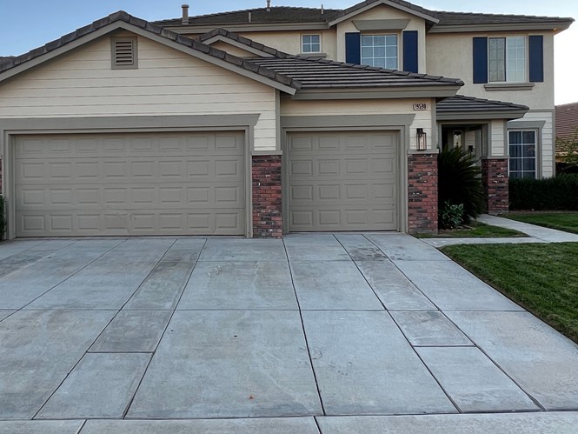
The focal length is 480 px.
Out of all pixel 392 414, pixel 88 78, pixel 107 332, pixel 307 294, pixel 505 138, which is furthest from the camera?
pixel 505 138

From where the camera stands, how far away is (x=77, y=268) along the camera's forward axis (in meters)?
7.62

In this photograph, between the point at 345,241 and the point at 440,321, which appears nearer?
the point at 440,321

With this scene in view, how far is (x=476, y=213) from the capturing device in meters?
12.4

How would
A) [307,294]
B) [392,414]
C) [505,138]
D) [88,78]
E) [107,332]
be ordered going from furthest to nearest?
[505,138] > [88,78] > [307,294] > [107,332] > [392,414]

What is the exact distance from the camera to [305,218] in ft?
36.3

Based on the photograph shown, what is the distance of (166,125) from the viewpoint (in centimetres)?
1011

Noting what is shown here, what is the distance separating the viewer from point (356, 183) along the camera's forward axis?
1107cm

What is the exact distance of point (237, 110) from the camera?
33.7 ft

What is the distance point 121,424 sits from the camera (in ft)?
11.2

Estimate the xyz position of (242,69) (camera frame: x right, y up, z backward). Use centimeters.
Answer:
(-100, 317, -995)

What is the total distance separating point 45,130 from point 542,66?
17198mm

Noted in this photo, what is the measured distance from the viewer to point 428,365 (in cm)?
460

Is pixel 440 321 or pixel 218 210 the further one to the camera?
pixel 218 210

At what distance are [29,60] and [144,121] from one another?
2789 mm

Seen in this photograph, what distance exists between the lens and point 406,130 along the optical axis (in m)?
11.0

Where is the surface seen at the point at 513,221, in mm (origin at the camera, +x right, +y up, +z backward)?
(6057, -73, -13778)

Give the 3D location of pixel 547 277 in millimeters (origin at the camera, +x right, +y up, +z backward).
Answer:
(3648, -830, -7318)

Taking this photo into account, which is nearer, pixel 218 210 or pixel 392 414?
pixel 392 414

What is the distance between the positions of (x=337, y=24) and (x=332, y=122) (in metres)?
7.86

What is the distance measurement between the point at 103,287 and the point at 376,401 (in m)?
4.28

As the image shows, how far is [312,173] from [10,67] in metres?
7.07

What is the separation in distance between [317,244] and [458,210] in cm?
412
